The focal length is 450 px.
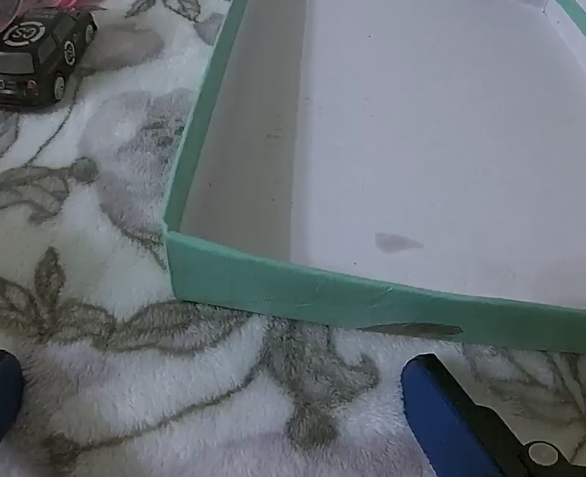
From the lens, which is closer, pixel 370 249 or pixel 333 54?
pixel 370 249

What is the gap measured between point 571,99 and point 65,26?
0.26 metres

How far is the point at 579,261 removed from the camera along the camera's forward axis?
147 mm

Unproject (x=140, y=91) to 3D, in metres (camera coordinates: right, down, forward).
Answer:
(-0.059, -0.058, 0.165)

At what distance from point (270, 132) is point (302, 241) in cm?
4.6

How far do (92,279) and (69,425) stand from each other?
42mm

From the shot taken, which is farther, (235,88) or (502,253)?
(235,88)

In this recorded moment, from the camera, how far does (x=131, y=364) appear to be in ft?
0.35

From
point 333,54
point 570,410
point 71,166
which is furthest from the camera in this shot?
point 333,54

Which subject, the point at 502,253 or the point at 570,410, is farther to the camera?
the point at 502,253

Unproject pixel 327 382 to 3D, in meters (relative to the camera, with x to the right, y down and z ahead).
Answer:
(0.010, 0.036, 0.112)

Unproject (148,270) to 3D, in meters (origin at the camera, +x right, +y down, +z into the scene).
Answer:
(-0.040, 0.009, 0.121)

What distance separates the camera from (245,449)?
0.324ft

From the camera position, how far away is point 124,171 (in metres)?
0.14

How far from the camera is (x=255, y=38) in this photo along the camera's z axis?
19.1 centimetres

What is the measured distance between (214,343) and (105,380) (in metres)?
0.03

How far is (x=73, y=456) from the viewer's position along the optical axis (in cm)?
8.9

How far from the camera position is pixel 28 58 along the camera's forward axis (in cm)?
13.8

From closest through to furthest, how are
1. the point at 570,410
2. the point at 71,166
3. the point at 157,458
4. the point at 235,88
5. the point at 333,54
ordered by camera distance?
1. the point at 157,458
2. the point at 570,410
3. the point at 71,166
4. the point at 235,88
5. the point at 333,54

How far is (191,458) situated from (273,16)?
196 mm

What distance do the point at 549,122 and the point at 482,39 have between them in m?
0.07

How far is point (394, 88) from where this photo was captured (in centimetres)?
18.4

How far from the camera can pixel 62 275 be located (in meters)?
0.12
